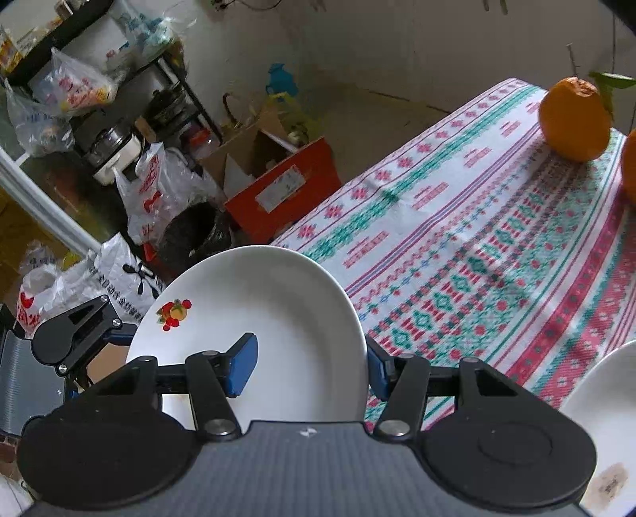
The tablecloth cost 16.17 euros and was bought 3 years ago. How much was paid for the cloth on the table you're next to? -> The tablecloth cost 16.17 euros.
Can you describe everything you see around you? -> My black gripper with blue pads is holding a white plate with a small fruit design on it. To the right is a table with a patterned cloth, with orange fruit and another white dish on it. Behind on the left are a cluttered dark shelf, plastic bags and an open red cardboard box.
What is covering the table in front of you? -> A colorful patterned tablecloth
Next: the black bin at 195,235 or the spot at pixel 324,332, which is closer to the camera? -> The spot at pixel 324,332.
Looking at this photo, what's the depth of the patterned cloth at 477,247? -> 18.3 centimetres.
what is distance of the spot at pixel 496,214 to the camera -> 19.0 centimetres.
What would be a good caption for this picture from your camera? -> A robot gripper holds a white plate beside a table with oranges on it.
